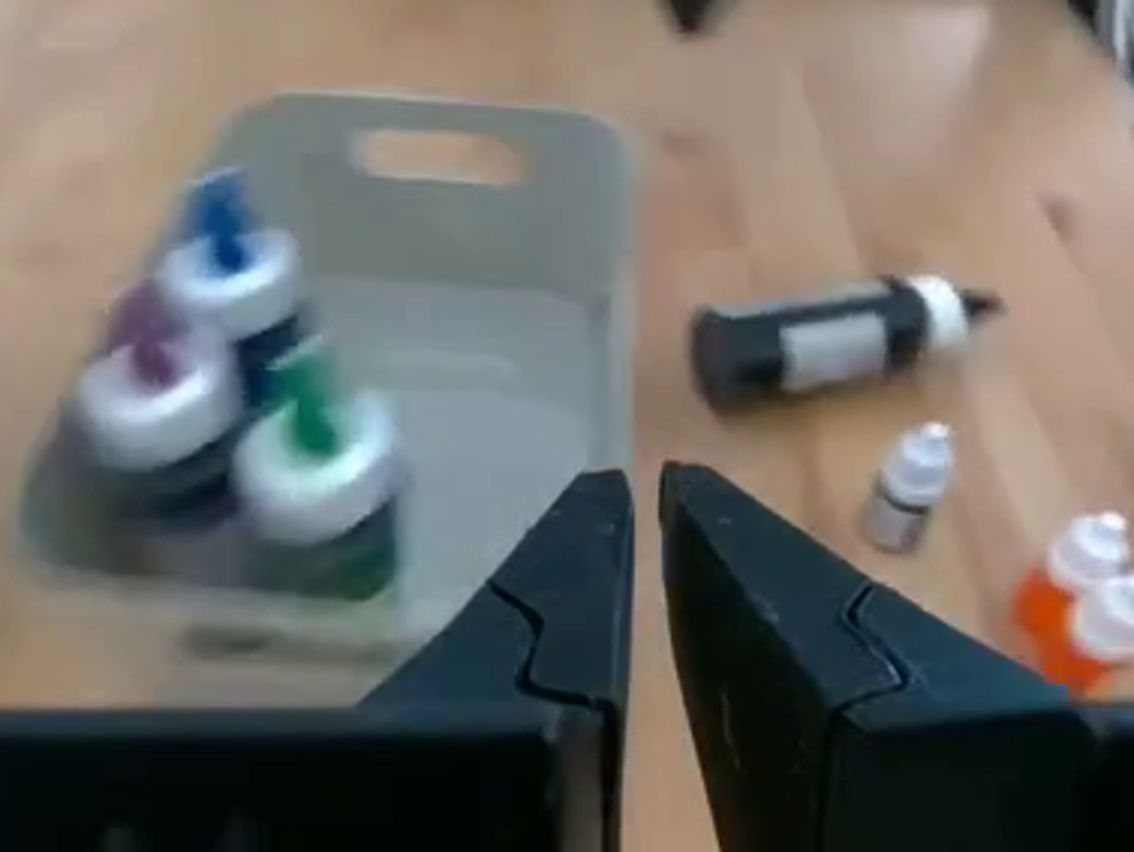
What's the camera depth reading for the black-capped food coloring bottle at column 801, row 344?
33.3 cm
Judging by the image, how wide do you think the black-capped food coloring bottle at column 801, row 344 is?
3.2 cm
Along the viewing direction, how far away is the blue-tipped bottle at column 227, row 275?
24.0 cm
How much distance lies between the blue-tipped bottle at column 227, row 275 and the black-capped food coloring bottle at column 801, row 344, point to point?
19.1 cm
